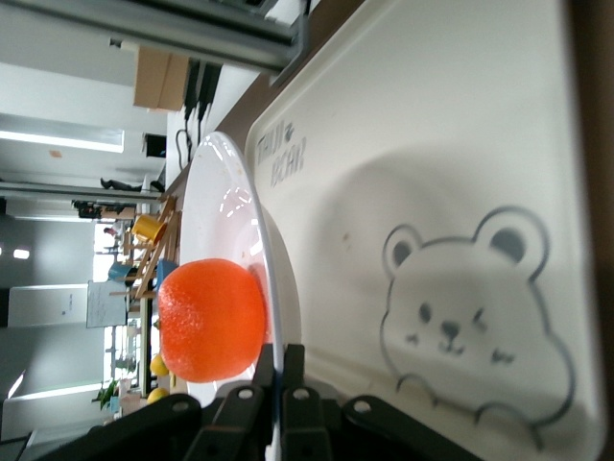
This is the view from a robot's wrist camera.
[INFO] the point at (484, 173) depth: 0.177 meters
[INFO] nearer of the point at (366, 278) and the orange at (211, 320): the orange at (211, 320)
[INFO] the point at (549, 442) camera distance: 0.145 meters
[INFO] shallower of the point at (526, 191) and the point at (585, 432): the point at (585, 432)
